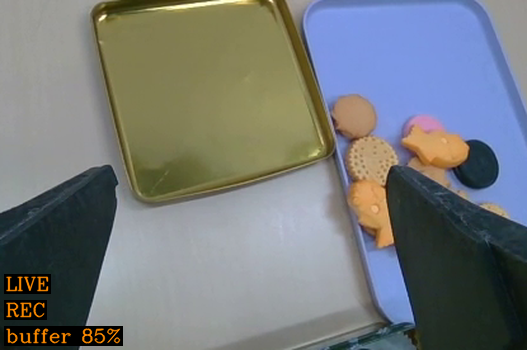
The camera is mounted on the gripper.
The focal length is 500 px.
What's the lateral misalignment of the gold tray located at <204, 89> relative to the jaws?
Left 4.9 cm.
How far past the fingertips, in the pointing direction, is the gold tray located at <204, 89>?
20.4 cm.
